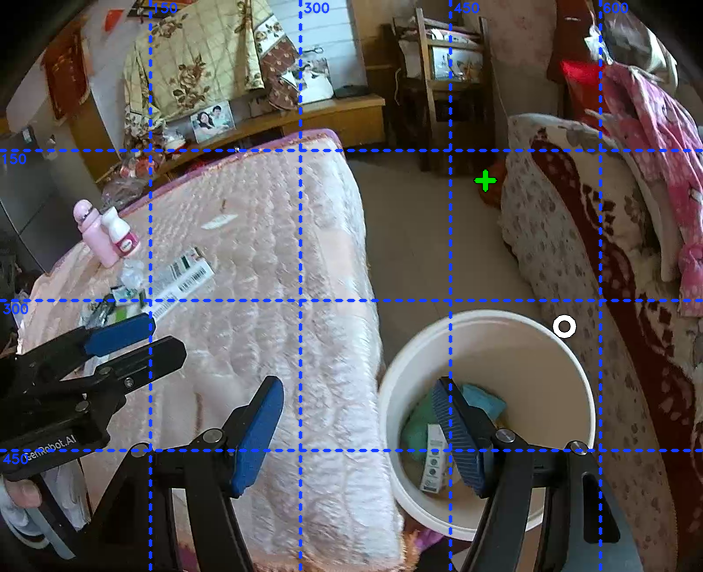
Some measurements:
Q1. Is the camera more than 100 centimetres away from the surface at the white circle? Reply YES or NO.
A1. NO

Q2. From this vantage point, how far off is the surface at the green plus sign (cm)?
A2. ~99.4 centimetres

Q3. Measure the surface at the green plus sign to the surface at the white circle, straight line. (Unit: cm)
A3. ~76.4 centimetres

